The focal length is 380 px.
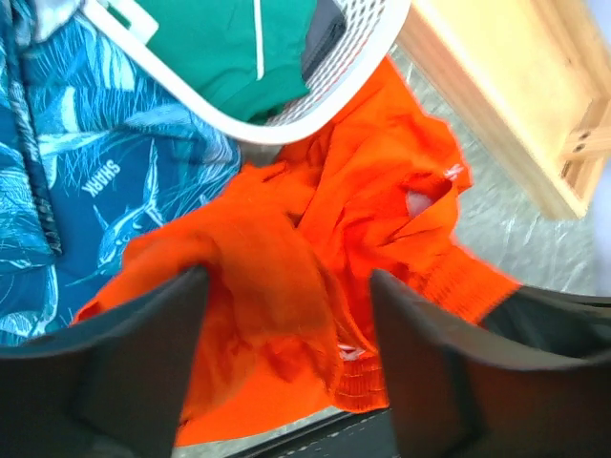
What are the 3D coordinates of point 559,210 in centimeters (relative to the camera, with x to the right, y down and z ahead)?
(36.1, -3.0, 52.3)

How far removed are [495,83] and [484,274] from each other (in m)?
0.350

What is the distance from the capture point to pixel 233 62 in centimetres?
28.4

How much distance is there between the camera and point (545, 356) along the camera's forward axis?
0.072 m

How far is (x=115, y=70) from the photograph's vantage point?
213mm

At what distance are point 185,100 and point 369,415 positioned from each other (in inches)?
14.66

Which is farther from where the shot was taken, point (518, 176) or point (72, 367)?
point (518, 176)

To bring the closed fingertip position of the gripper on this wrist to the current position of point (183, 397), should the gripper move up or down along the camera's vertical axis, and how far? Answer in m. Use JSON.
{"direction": "down", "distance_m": 0.036}

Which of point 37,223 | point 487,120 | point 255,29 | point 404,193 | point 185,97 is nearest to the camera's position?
point 37,223

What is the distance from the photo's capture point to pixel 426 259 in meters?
0.276

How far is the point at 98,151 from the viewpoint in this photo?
0.219 m

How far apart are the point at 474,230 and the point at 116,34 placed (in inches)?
17.48

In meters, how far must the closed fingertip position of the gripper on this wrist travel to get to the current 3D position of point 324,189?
0.161

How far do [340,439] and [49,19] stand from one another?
428mm

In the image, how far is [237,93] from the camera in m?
0.290

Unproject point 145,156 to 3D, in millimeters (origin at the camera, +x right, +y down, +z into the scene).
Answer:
(-98, -47, 231)

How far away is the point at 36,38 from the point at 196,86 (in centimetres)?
10.4

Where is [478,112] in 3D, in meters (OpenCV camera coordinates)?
(0.207, -0.142, 0.440)

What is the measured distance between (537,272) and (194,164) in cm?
53.6

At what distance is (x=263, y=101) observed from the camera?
0.295 m

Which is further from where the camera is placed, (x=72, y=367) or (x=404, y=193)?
(x=404, y=193)

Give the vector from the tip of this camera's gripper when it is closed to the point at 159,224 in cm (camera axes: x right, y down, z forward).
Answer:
(-8.4, -2.2, 8.4)

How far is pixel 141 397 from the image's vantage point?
0.088 metres

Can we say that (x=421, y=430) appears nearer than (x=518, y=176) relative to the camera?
Yes

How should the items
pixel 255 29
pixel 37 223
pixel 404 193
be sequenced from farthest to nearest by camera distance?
pixel 404 193, pixel 255 29, pixel 37 223

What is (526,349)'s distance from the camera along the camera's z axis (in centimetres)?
7.6

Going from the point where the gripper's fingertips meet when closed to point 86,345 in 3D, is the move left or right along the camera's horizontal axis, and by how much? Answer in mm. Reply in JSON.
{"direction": "left", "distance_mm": 35}
